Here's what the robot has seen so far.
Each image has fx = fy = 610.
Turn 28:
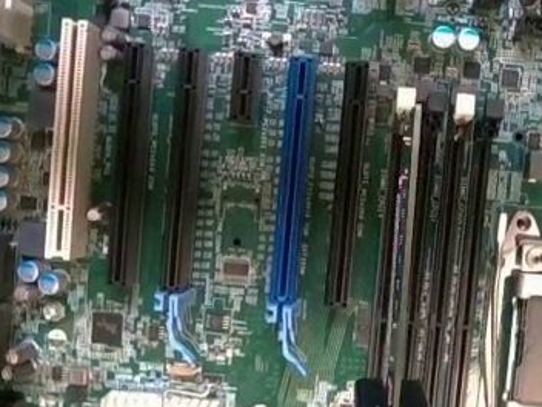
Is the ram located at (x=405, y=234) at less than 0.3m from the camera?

yes

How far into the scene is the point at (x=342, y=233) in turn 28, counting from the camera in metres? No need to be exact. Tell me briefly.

The depth is 0.22m.

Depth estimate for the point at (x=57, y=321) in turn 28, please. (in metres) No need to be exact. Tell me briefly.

0.24m, roughly.

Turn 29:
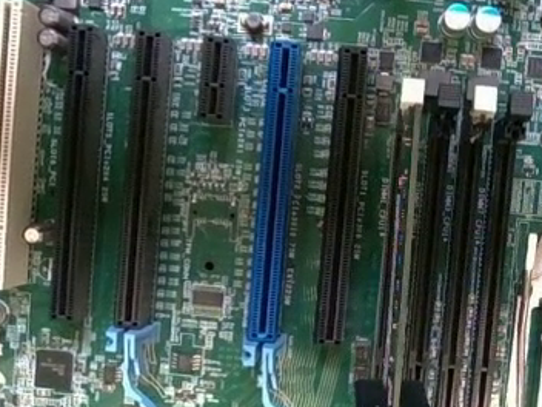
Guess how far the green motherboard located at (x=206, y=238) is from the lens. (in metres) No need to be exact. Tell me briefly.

About 0.20m from the camera.

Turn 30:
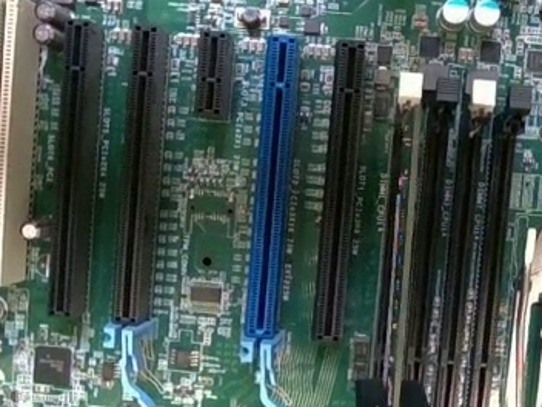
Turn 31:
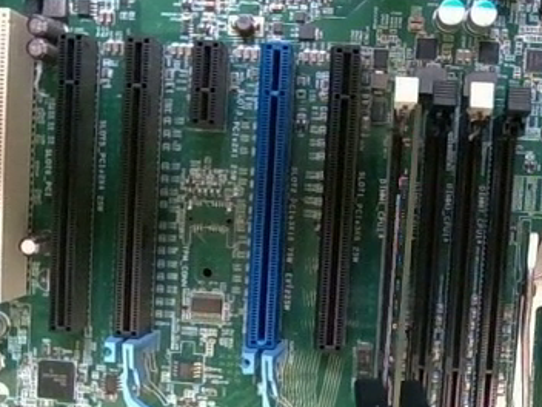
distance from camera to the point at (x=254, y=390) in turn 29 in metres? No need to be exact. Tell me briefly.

0.19m from the camera.

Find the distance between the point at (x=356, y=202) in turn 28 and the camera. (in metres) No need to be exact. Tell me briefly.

The camera is 0.22m from the point at (x=356, y=202) in turn 28.

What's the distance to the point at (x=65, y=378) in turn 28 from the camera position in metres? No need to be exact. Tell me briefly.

It's roughly 0.24m from the lens.

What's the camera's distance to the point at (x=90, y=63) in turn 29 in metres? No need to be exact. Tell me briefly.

Close to 0.19m.

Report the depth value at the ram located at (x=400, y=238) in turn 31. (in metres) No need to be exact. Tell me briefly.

0.18m or so.

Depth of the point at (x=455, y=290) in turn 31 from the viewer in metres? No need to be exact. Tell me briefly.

Looks like 0.18m.

